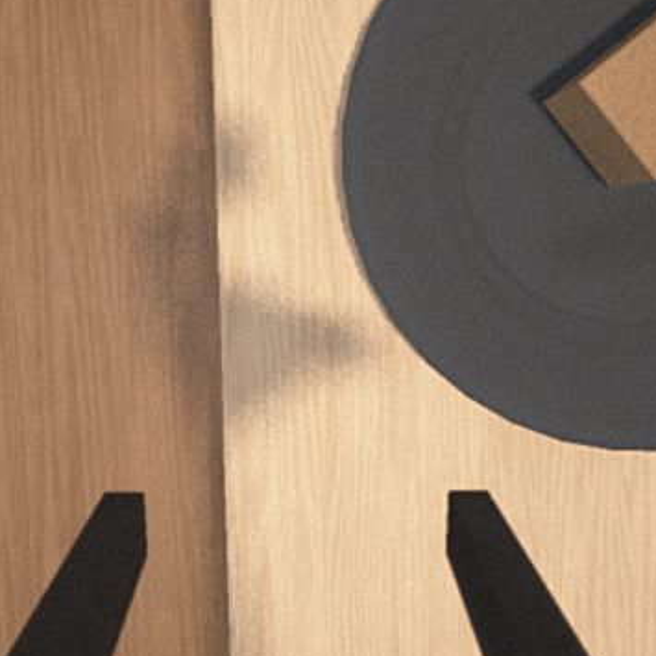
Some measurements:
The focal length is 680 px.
### Is the separation between the spot at pixel (346,169) and the tool tip below 10 in? (Y/N)
Y.

### For the plate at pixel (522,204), what's the left/right correction for the gripper? Tell me briefly.
Just about 3.4 in right.

### how much sideways and how much vertical for the gripper to target the spot at pixel (461,84)
Tell me briefly.
Just 2.5 in right and 3.1 in up.

### For a student exercise: find the displacement, in the gripper frame, from the fingertips to the spot at pixel (237,629). Answer in a sentence.
Move 0.9 in left, 5.5 in down and 5.5 in forward.

### How far must you still advance to be level with the plate? Tell me briefly.
Close to 6.3 in.

